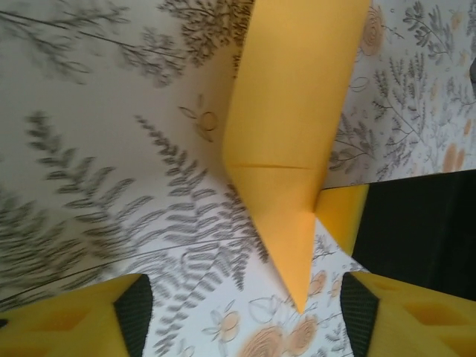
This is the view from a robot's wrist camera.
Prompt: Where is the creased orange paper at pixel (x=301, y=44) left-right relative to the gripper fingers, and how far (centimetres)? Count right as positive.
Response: 2.5

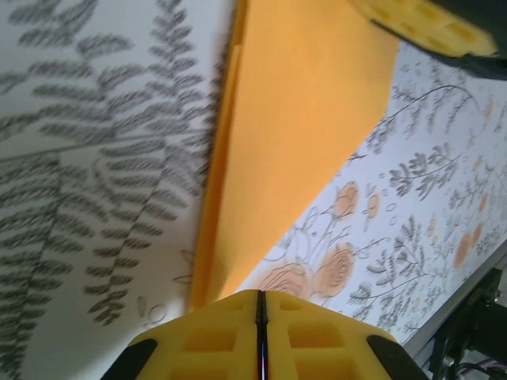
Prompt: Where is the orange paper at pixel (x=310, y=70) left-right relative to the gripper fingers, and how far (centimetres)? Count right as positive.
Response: 1.8

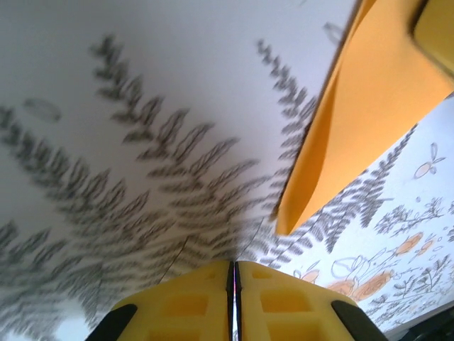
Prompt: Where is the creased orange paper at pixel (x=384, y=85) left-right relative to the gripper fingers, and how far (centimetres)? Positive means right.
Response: 3.9

